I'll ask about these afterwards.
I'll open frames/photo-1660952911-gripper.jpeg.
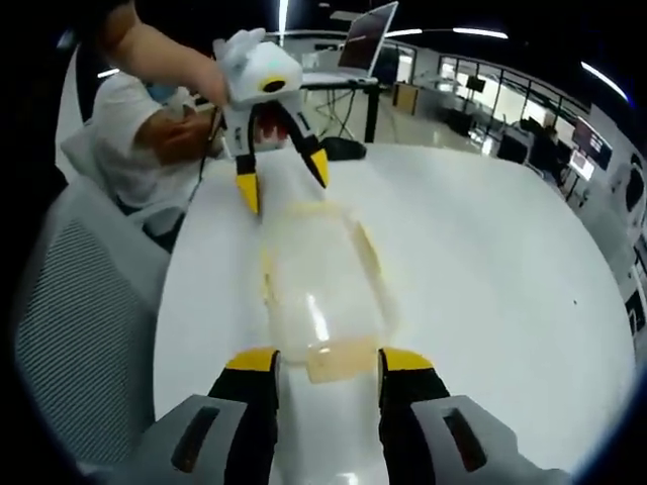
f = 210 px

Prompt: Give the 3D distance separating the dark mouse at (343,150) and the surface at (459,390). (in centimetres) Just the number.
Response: 40.0

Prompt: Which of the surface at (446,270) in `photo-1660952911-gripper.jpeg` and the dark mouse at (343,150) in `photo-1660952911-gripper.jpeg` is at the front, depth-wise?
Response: surface at (446,270) in `photo-1660952911-gripper.jpeg`

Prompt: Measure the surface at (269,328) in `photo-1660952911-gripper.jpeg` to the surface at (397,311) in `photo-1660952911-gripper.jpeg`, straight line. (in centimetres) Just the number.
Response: 11.7

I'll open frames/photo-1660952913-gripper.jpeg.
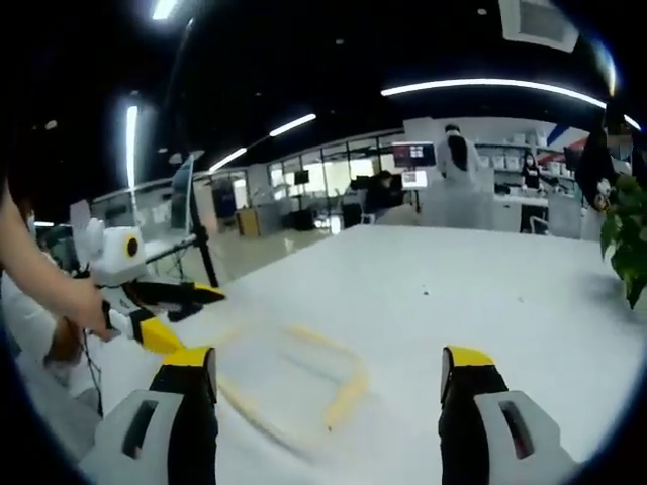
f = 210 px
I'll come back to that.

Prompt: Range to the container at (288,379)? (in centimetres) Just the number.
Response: 24.0

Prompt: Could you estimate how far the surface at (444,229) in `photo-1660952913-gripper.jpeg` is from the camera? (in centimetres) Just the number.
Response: 83.7

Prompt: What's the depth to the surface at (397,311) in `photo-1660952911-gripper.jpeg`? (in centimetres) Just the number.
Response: 18.6

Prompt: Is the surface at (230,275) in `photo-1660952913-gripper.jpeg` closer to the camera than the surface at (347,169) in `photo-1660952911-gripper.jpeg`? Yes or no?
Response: No.

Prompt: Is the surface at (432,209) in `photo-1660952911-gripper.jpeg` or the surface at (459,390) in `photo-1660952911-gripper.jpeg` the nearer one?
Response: surface at (459,390) in `photo-1660952911-gripper.jpeg`

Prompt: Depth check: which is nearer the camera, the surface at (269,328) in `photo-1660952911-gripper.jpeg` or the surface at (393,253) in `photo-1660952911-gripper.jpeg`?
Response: surface at (269,328) in `photo-1660952911-gripper.jpeg`

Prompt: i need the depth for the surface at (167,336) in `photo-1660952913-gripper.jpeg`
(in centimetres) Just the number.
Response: 13.2

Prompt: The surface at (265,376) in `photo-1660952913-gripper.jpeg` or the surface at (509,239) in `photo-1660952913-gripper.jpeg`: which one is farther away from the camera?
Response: surface at (509,239) in `photo-1660952913-gripper.jpeg`

